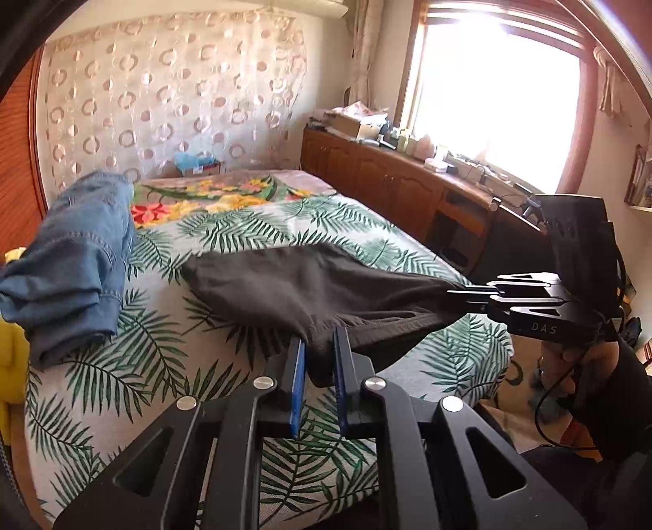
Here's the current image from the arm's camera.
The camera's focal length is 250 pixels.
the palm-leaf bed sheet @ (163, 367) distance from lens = 19.7 centimetres
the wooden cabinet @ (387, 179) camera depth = 150.2 centimetres
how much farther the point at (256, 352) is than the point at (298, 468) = 8.1 centimetres
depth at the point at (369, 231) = 46.9 centimetres
